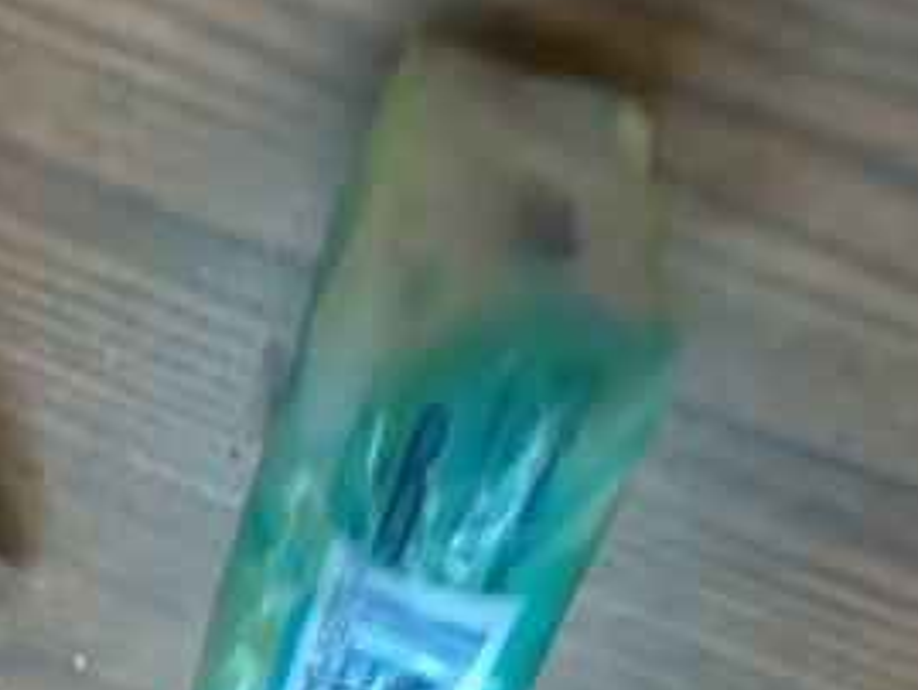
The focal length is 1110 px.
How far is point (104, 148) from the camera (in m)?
0.135
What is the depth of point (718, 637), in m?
0.147
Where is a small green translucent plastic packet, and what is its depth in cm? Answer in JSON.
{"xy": [482, 374], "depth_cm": 7.9}
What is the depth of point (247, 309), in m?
0.141
